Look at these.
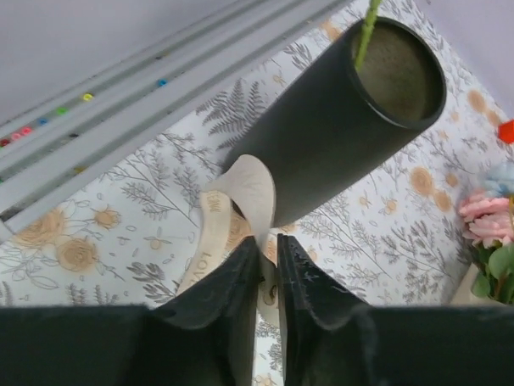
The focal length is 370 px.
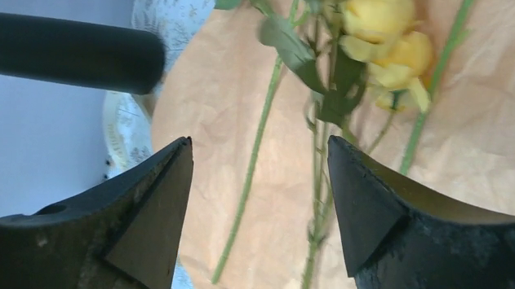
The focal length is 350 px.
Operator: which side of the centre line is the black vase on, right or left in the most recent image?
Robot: left
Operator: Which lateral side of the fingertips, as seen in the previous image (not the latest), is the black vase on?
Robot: right
